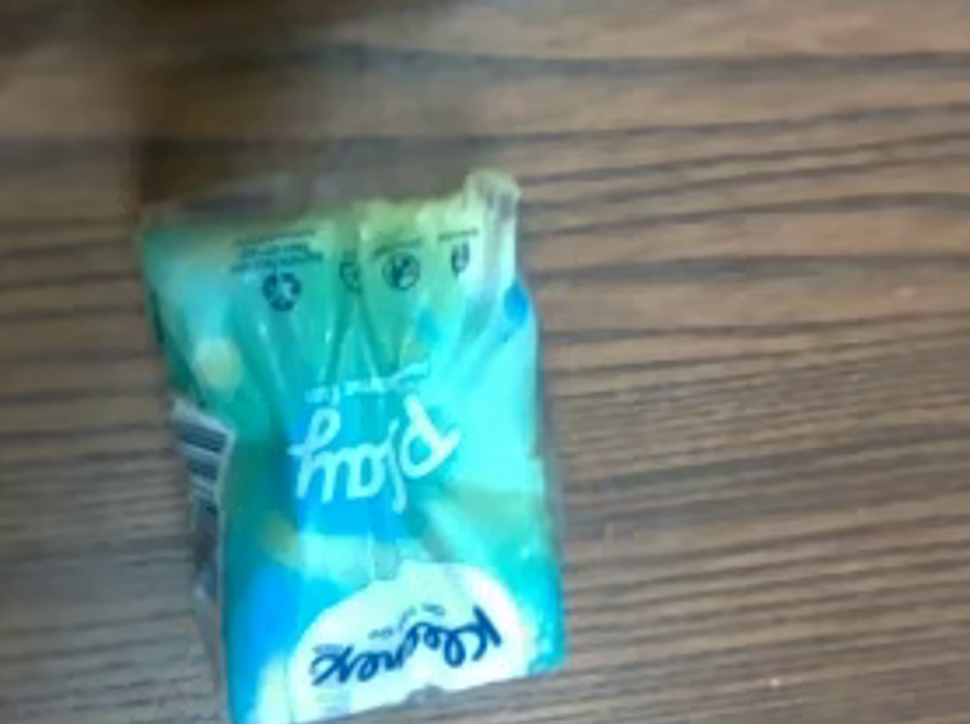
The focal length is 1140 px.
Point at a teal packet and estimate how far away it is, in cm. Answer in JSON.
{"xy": [344, 309], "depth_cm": 13.9}
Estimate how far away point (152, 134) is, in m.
0.160
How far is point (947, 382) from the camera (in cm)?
19.1
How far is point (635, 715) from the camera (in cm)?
20.2
